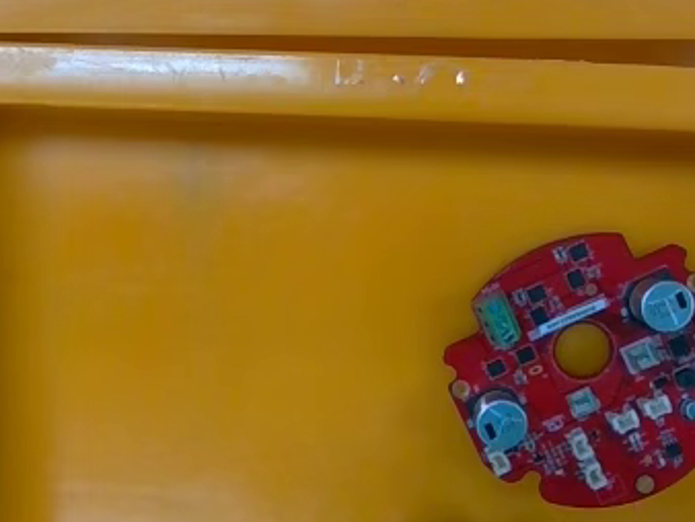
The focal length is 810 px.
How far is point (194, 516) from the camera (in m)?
0.296
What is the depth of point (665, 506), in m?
0.286
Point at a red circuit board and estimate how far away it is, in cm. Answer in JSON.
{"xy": [654, 409], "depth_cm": 26.5}
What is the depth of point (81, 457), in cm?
29.2
